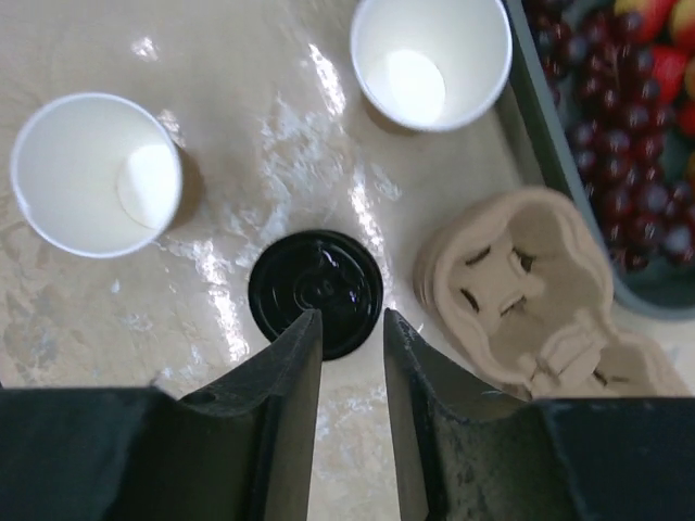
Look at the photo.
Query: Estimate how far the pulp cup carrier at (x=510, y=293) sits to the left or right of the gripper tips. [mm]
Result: Just about 110 millimetres right.
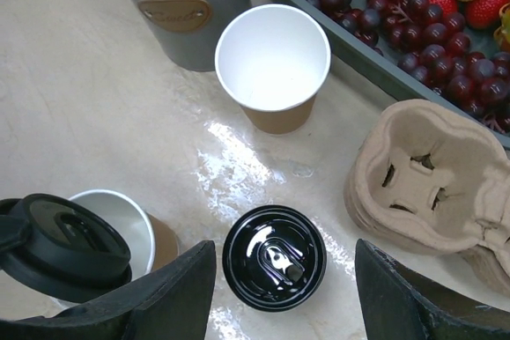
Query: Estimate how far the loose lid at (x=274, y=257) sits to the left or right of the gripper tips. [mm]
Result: Just about 11 millimetres left.
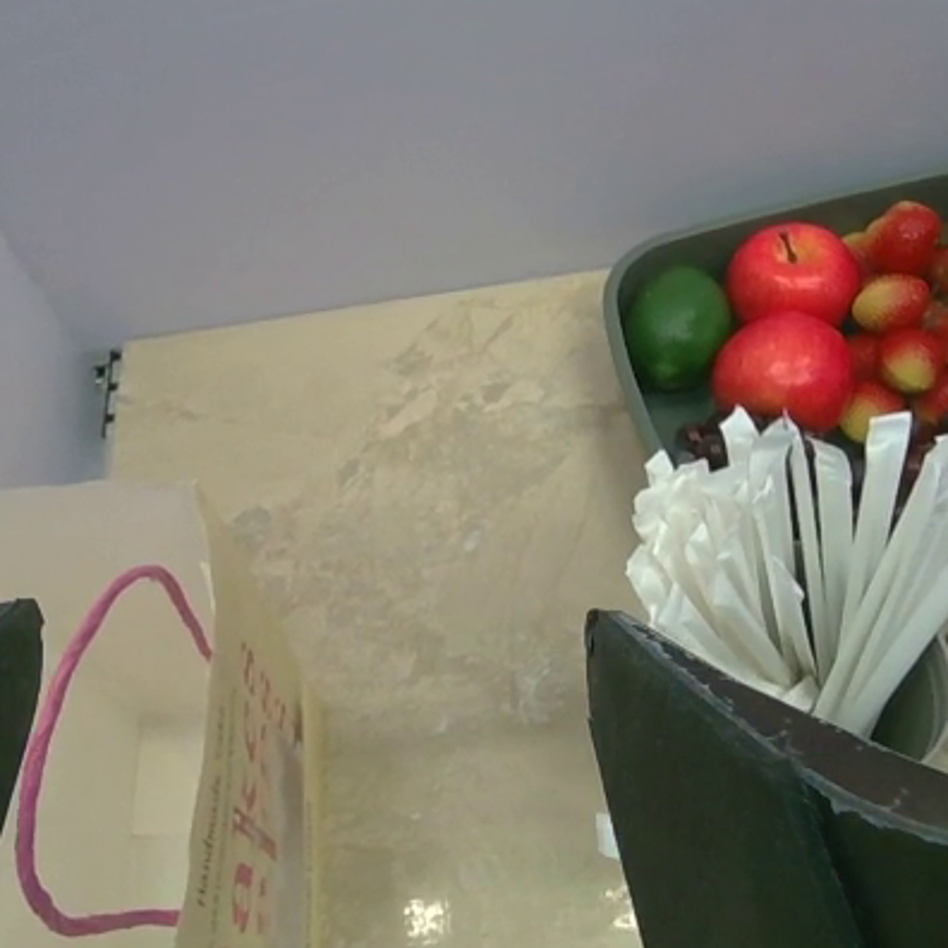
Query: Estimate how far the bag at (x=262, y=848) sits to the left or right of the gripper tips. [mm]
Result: Just about 27 millimetres left.
